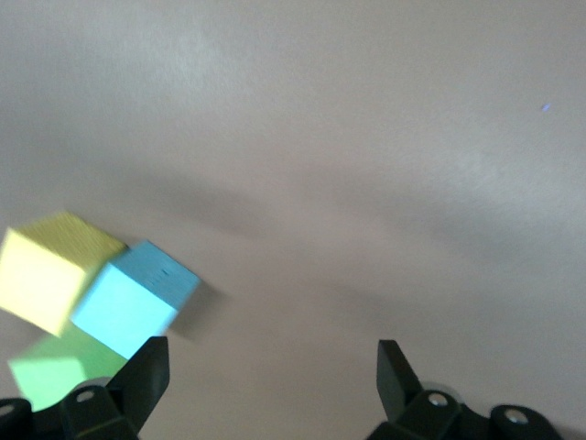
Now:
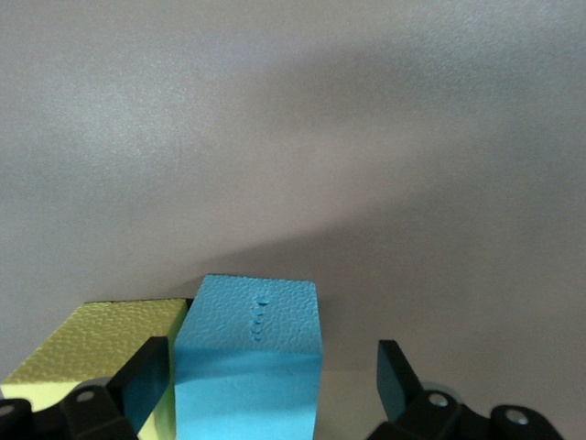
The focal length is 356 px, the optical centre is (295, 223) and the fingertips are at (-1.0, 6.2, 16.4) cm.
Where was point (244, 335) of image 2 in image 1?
[146, 281]
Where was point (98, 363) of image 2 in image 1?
[64, 250]
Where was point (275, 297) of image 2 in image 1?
[173, 273]
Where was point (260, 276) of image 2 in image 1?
[173, 257]
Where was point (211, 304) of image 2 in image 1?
[139, 256]
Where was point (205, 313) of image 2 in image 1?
[134, 259]
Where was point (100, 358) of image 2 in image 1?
[67, 250]
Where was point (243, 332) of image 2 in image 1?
[147, 279]
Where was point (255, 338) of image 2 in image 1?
[149, 285]
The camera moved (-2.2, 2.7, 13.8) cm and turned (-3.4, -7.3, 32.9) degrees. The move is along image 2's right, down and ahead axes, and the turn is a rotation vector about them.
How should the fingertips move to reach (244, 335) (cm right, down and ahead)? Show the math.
Match in image 1: (146, 281)
Lens distortion: small
Without the rotation = (146, 281) rotated by (3.4, 7.3, -32.9) degrees = (242, 315)
Shift in y = 315 − 335 = -20 px
Pixels from centre = 315 − 223 = 92 px
Depth = (focal length × move down − pixels from centre × move ahead) / shift = (356 × 2.7 − 92 × 13.8) / (-20) = (961.2 − 1269.6) / (-20) = -308.4 / (-20) = 15.4 cm
Right of the camera = (x − centre x) × depth / focal length = (244 − 295) × 15.4 / 356 = -2.2 cm
Down from the camera = (y − centre y) × depth / focal length = (335 − 223) × 15.4 / 356 = 4.8 cm
From the fingertips = (right, down, depth) − fingertips = (-2.2, 4.8, 15.4) − (-1.0, 6.2, 16.4) = (-1.2, -1.4, -1.0) cm
Would the fingertips close on that exact spot? maybe
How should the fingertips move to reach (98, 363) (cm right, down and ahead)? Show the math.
Match in image 1: (64, 250)
Lens distortion: small
Without the rotation = (64, 250) rotated by (3.4, 7.3, -32.9) degrees = (165, 329)
Shift in x = 165 − 98 = 67 px
Pixels from centre = 165 − 295 = -130 px
Depth = (focal length × move right − pixels from centre × move ahead) / shift = (356 × (-2.2) − (-130) × 13.8) / 67 = (-783.2 − (-1794)) / 67 = 1010.8 / 67 = 15.1 cm
Right of the camera ≈ -8.5 cm
Down from the camera ≈ 6.0 cm
From the fingertips = (right, down, depth) − fingertips = (-8.5, 6.0, 15.1) − (-1.0, 6.2, 16.4) = (-7.5, -0.2, -1.3) cm
Would the fingertips close on that exact spot? no
